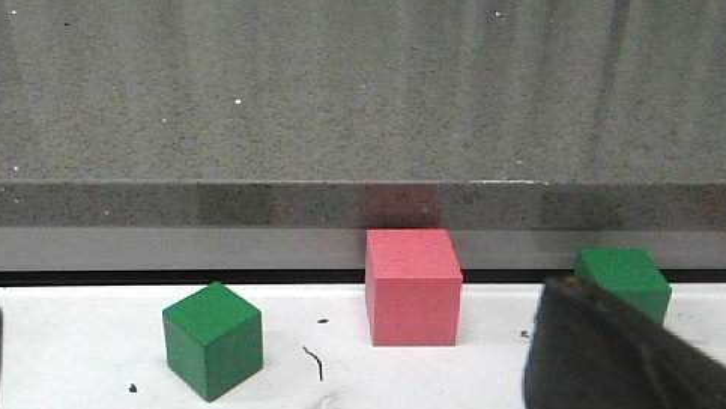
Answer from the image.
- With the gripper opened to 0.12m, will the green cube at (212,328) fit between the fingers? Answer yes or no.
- Yes.
